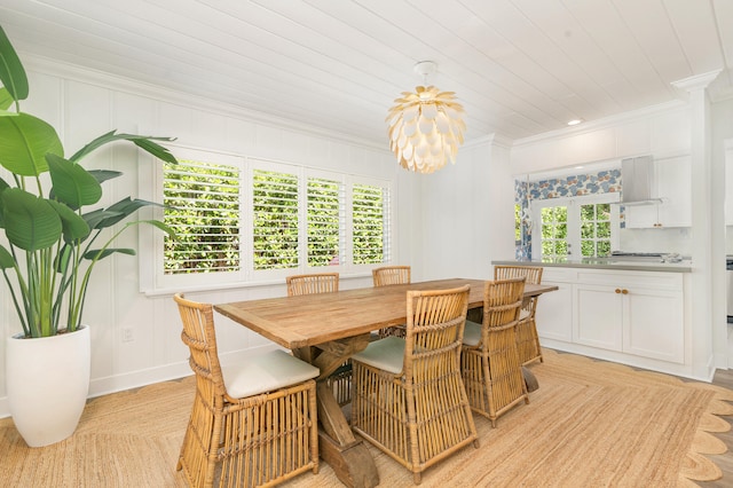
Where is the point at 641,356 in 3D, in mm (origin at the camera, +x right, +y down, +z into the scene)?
(2473, 1013, 3258)

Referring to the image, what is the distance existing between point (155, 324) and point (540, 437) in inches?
114

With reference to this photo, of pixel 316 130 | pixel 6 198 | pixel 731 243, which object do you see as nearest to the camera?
pixel 6 198

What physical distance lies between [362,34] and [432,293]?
160 centimetres

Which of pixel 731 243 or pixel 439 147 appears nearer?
pixel 439 147

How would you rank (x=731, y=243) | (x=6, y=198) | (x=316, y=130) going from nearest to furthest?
(x=6, y=198) < (x=316, y=130) < (x=731, y=243)

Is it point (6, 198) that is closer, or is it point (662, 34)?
point (6, 198)

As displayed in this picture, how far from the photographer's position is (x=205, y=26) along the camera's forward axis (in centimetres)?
210

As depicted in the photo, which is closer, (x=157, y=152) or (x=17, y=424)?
(x=17, y=424)

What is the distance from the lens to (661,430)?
218 centimetres

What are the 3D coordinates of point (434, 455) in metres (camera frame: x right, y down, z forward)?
(0.34, 1.05, 1.80)

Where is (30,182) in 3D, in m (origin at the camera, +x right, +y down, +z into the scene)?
(-2.27, -0.41, 2.46)

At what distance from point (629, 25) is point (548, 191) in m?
5.22

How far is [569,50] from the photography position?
2402 millimetres

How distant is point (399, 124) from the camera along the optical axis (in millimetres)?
2383

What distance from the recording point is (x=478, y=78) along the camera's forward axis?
2773 millimetres

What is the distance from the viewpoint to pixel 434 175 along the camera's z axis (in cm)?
488

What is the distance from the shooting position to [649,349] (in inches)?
126

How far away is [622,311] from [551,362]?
0.82 metres

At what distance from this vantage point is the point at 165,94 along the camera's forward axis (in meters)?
2.95

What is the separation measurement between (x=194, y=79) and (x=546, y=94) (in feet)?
9.44

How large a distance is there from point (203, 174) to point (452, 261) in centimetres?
307

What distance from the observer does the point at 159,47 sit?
7.60 feet
